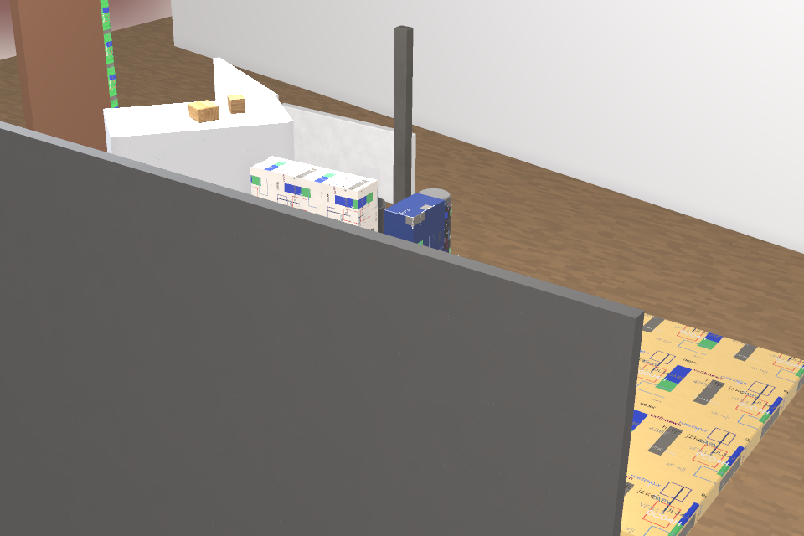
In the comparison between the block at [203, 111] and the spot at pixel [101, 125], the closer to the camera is the block at [203, 111].
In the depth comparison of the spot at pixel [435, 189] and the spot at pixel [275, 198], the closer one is the spot at pixel [275, 198].
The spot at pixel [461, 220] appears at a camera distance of 15.5 feet.
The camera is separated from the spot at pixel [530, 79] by 17.0 feet.
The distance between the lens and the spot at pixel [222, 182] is 6.4 feet.
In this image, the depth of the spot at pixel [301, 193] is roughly 5.9 feet.
